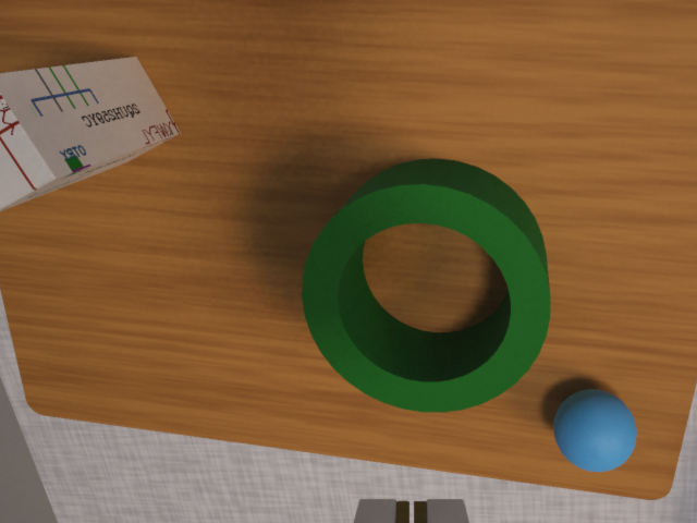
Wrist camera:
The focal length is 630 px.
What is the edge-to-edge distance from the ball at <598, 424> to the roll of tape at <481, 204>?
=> About 3.8 cm.
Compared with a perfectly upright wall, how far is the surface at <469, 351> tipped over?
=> About 0 degrees.
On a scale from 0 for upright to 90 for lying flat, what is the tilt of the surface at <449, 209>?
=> About 90 degrees.
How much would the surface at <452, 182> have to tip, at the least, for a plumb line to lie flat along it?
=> About 0 degrees.
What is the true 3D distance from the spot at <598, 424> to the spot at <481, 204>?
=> About 12.4 cm.
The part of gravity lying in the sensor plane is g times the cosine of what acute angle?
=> About 64 degrees.
